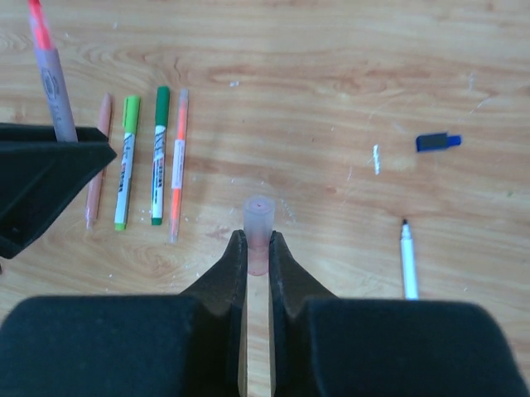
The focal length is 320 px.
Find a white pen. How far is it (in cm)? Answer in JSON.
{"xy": [407, 243], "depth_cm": 26.4}
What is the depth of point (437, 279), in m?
0.263
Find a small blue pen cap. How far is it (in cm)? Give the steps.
Location: (429, 142)
Edge pixels: (416, 144), (460, 139)
Apparent size = √((460 − 416)² + (144 − 139)²) = 44 px
Physical size ≈ 3.5 cm
Depth = focal length × physical size ÷ apparent size = 320 × 3.5 ÷ 44 = 25.5 cm
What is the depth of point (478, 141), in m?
0.269
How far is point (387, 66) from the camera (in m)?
0.292
